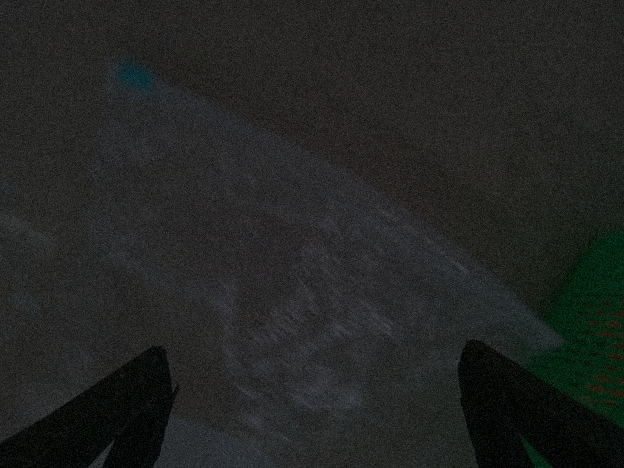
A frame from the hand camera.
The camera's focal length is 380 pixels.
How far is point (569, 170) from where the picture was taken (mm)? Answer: 268
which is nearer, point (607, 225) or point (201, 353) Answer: point (201, 353)
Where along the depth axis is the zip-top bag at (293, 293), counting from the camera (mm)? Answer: 226
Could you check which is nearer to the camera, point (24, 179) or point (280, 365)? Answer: point (24, 179)
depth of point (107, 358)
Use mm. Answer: 203
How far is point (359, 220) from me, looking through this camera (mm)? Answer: 230
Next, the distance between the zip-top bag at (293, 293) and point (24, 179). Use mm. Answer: 147
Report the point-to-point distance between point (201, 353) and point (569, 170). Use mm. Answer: 278
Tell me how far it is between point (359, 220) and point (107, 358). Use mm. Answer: 160
